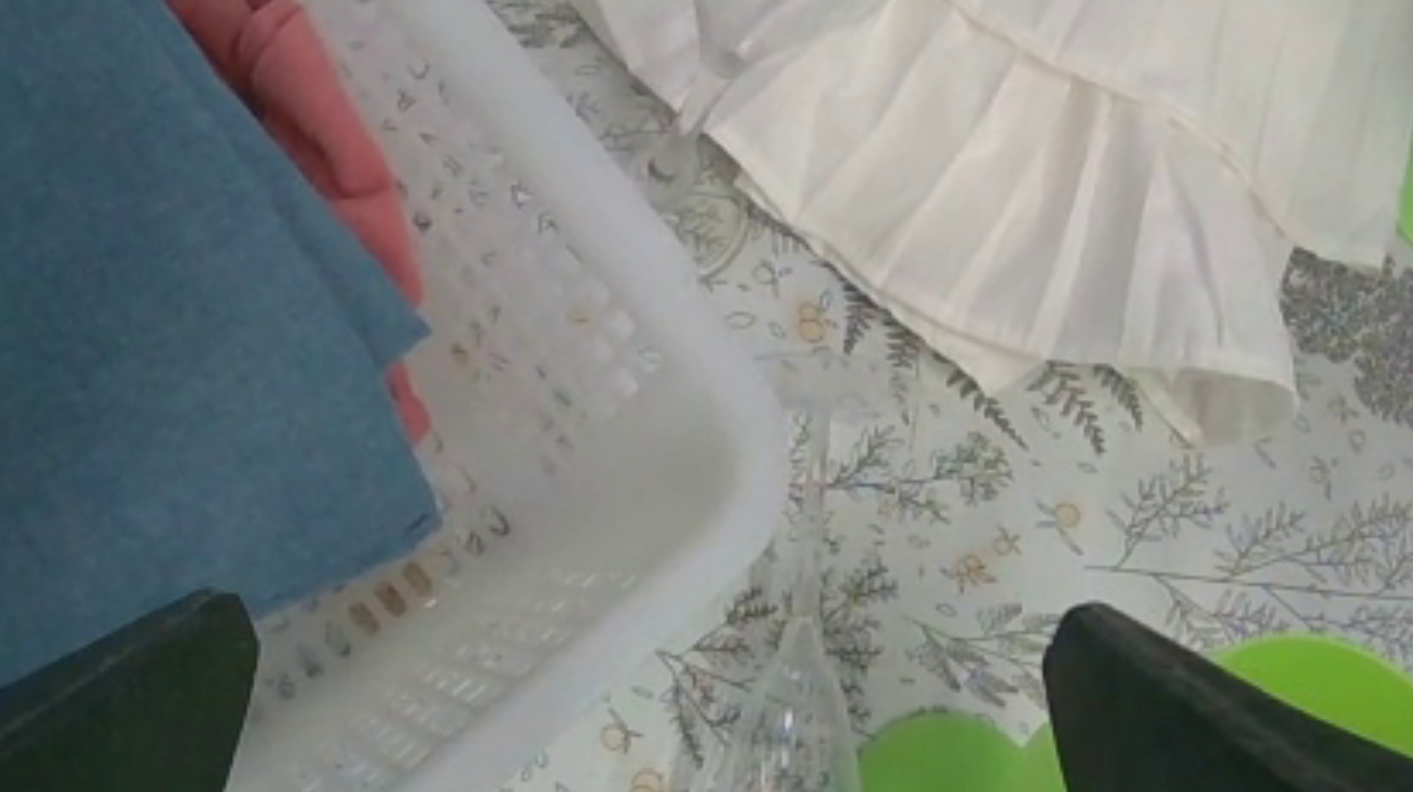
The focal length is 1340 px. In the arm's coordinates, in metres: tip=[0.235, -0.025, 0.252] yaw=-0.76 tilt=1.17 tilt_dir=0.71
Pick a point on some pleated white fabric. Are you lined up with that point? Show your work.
Pleated white fabric: at (1109, 36)
Going straight down, the gripper lands at: (476, 733)
Gap right in the picture ≈ 0.205 m
Gap up in the picture ≈ 0.236 m
Picture right, in the arm's axes = (cos(yaw), sin(yaw)) = (cos(-0.76), sin(-0.76)) = (0.725, -0.689)
Picture up, in the arm's axes = (-sin(yaw), cos(yaw)) = (0.689, 0.725)
Move = gap right × picture right + gap up × picture up = 0.205 × (0.725, -0.689) + 0.236 × (0.689, 0.725) = (0.311, 0.030) m
Target = tip + move = (0.235, -0.025) + (0.311, 0.030) = (0.546, 0.005) m
Distance to move = √(0.311² + 0.030²) = 0.312 m
Lined up (within 0.02 m)? 0.312 ≥ 0.02, so no
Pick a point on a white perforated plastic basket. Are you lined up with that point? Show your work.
White perforated plastic basket: at (591, 416)
Going straight down, the gripper lands at: (476, 733)
Gap right in the picture ≈ 0.030 m
Gap up in the picture ≈ 0.084 m
Picture right, in the arm's axes = (cos(yaw), sin(yaw)) = (cos(-0.76), sin(-0.76)) = (0.725, -0.689)
Picture up, in the arm's axes = (-sin(yaw), cos(yaw)) = (0.689, 0.725)
Move = gap right × picture right + gap up × picture up = 0.030 × (0.725, -0.689) + 0.084 × (0.689, 0.725) = (0.080, 0.040) m
Target = tip + move = (0.235, -0.025) + (0.080, 0.040) = (0.315, 0.015) m
Distance to move = √(0.080² + 0.040²) = 0.089 m
Lined up (within 0.02 m)? 0.089 ≥ 0.02, so no
